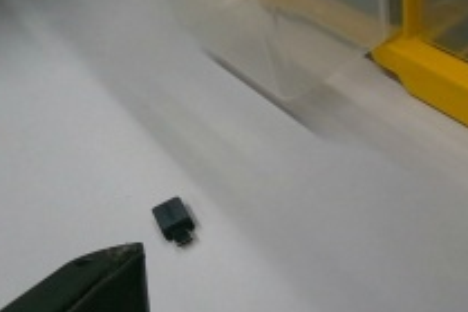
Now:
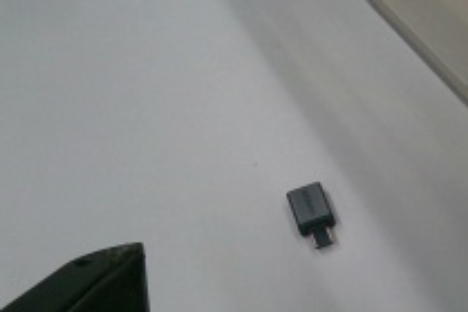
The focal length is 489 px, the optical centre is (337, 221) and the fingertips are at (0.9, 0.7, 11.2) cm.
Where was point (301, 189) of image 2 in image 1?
[163, 204]
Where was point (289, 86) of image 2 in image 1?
[153, 133]
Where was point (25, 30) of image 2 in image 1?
out of view
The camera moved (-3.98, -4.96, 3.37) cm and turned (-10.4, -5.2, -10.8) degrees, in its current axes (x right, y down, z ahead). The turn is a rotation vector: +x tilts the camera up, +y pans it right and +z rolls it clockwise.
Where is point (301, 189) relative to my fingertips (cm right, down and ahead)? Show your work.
Match in image 1: (163, 204)
Lens distortion: small
Corrected for the turn = (163, 204) rotated by (10.4, 5.2, 10.8) degrees = (222, 87)
Disparity in y = 87 − 189 = -102 px
Pixels from centre = 87 − 221 = -134 px
Depth = (focal length × move down − pixels from centre × move ahead) / disparity = (489 × (-4.96) − (-134) × 3.37) / (-102) = (-2425.44 − (-451.58)) / (-102) = -1973.86 / (-102) = 19.4 cm
Right of the camera = (x − centre x) × depth / focal length = (301 − 337) × 19.4 / 489 = -1.4 cm
Down from the camera = (y − centre y) × depth / focal length = (189 − 221) × 19.4 / 489 = -1.3 cm
Offset = (right, down, depth) − fingertips = (-1.4, -1.3, 19.4) − (0.9, 0.7, 11.2) = (-2.3, -2.0, 8.2) cm
Between the fingers? no
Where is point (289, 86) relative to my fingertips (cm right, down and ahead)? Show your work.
Match in image 1: (153, 133)
Lens distortion: small
Corrected for the turn = (153, 133) rotated by (10.4, 5.2, 10.8) degrees = (222, 11)
Disparity in y = 11 − 86 = -75 px
Pixels from centre = 11 − 221 = -210 px
Depth = (focal length × move down − pixels from centre × move ahead) / disparity = (489 × (-4.96) − (-210) × 3.37) / (-75) = (-2425.44 − (-707.7)) / (-75) = -1717.74 / (-75) = 22.9 cm
Right of the camera = (x − centre x) × depth / focal length = (289 − 337) × 22.9 / 489 = -2.2 cm
Down from the camera = (y − centre y) × depth / focal length = (86 − 221) × 22.9 / 489 = -6.3 cm
Offset = (right, down, depth) − fingertips = (-2.2, -6.3, 22.9) − (0.9, 0.7, 11.2) = (-3.1, -7.0, 11.7) cm
Between the fingers? no
